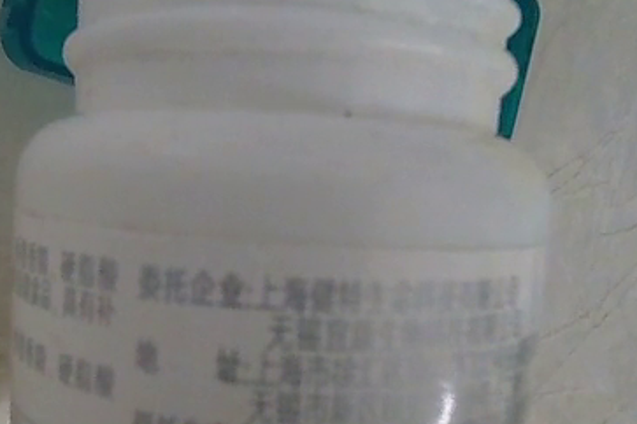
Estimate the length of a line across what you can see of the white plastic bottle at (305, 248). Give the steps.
Actual size: about 4.5 cm
Opposite edges: (16, 243), (542, 253)
Apparent size = sqrt((542 - 16)^2 + (253 - 243)^2) = 526 px
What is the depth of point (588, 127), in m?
0.172
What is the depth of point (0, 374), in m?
0.108
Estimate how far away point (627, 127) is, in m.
0.180
